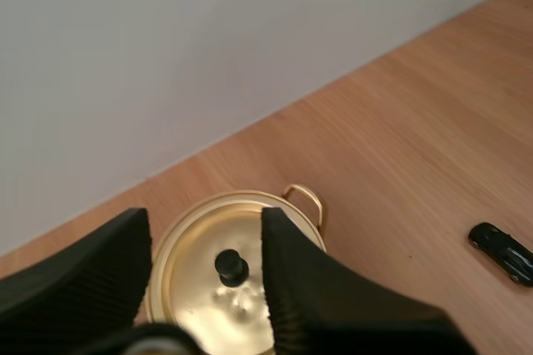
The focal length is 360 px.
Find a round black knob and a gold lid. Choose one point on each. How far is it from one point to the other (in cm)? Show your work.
Round black knob: pixel (232, 269), depth ≈ 30.4 cm
Gold lid: pixel (225, 318), depth ≈ 30.4 cm
Offset in the image plane ≈ 4.2 cm
Depth offset = 30.4 − 30.4 = 0.0 cm
Straight-line distance = √(offset in the image plane² + depth offset²) = √(4.2² + 0.0²) = 4.2 cm
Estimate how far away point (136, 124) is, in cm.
44.4
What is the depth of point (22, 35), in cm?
32.2
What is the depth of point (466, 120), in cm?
46.8
